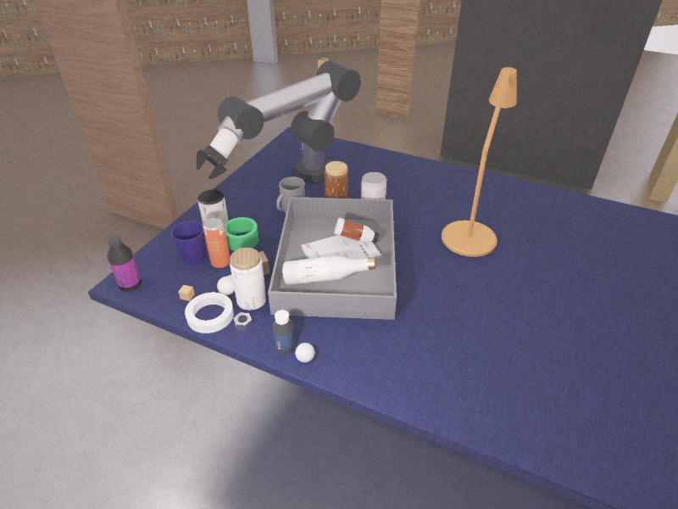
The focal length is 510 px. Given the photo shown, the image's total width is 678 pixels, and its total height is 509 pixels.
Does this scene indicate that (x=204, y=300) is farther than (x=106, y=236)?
No

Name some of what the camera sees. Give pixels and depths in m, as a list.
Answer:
- bottle [355,231]: 1.404 m
- bulb [225,285]: 1.270 m
- nut [241,318]: 1.227 m

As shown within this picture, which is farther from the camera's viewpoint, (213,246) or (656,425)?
(213,246)

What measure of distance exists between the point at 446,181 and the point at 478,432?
36.26 inches

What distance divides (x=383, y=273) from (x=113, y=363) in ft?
3.942

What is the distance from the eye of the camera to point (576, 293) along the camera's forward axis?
1.301 m

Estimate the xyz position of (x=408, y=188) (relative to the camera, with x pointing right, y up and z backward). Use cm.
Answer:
(22.5, 21.4, -167.3)

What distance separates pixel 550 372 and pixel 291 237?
760 mm

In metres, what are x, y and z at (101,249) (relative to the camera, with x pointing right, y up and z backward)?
(-1.147, 0.022, -2.473)

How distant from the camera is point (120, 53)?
2011 mm

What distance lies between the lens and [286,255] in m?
1.413

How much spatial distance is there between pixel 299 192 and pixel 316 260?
1.063 feet

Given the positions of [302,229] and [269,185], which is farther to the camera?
[269,185]

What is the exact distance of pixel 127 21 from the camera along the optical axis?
6.380 ft

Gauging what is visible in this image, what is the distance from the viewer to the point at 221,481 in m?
1.605

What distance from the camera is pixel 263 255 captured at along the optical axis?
1.350m

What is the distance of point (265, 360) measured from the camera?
114.4 centimetres

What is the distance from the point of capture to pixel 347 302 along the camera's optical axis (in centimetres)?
120.6
